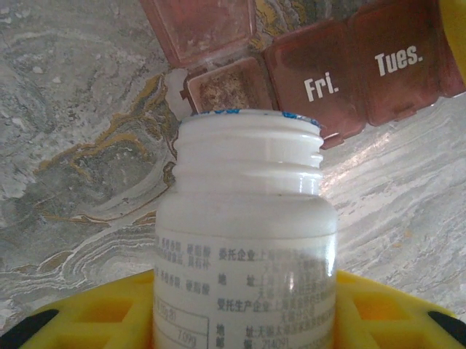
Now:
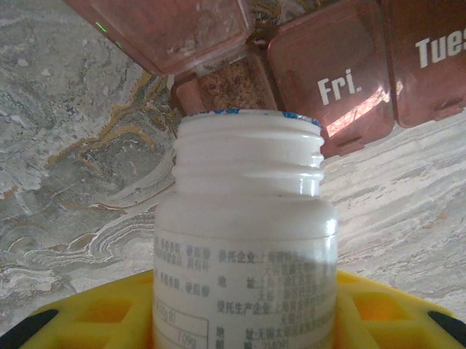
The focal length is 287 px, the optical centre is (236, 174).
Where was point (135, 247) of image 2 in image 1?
[113, 268]
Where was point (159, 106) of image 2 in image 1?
[156, 116]
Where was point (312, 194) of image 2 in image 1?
on the gripper
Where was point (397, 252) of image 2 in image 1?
[374, 274]
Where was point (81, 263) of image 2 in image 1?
[48, 289]
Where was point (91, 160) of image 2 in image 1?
[83, 166]
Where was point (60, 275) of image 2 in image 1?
[20, 306]
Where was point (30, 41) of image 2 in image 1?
[49, 52]
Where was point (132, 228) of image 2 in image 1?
[112, 245]
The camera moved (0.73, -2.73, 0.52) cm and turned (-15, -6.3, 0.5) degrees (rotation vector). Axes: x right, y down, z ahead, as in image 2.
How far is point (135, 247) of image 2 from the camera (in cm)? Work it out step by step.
Match in image 1: (113, 268)
Lens distortion: small
Corrected for the turn = (113, 268) rotated by (15, 6.3, -0.5) degrees = (154, 189)
Shift in y = 189 - 247 = -58 px
Pixels from centre = 189 - 174 = 15 px
Depth = (focal length * move down - pixels from centre * move ahead) / shift = (287 * (-2.73) - 15 * 0.52) / (-58) = (-783.51 - 7.8) / (-58) = -791.31 / (-58) = 13.6 cm
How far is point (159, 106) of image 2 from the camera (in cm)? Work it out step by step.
Match in image 1: (156, 116)
Lens distortion: small
Corrected for the turn = (156, 116) rotated by (15, 6.3, -0.5) degrees = (183, 35)
Shift in y = 35 - 106 = -71 px
Pixels from centre = 35 - 174 = -139 px
Depth = (focal length * move down - pixels from centre * move ahead) / shift = (287 * (-2.73) - (-139) * 0.52) / (-71) = (-783.51 - (-72.28)) / (-71) = -711.23 / (-71) = 10.0 cm
